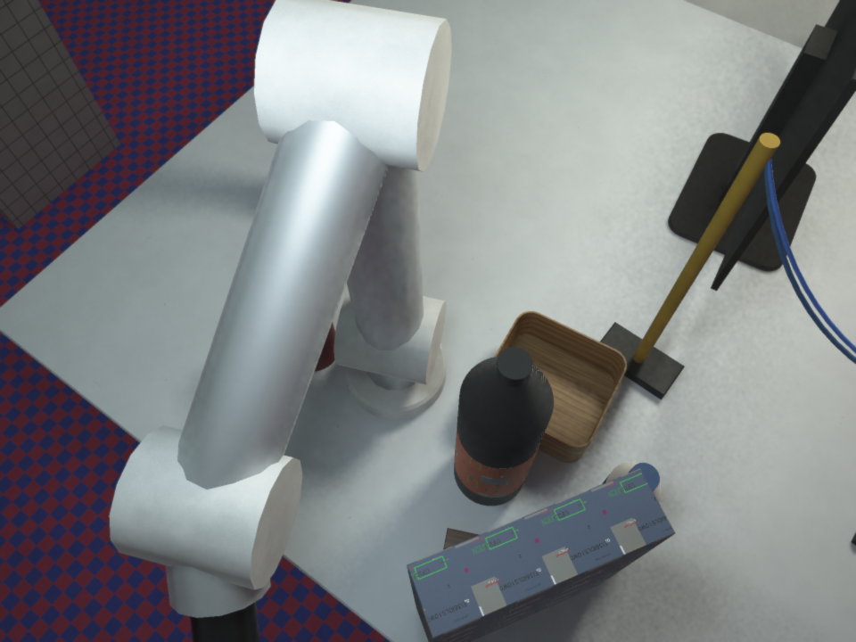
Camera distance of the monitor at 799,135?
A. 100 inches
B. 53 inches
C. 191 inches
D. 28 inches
D.
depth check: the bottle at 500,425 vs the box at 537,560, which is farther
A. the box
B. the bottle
B.
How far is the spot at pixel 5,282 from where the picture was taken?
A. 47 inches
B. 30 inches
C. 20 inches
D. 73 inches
D.
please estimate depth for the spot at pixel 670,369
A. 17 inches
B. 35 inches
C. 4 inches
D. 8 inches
B.
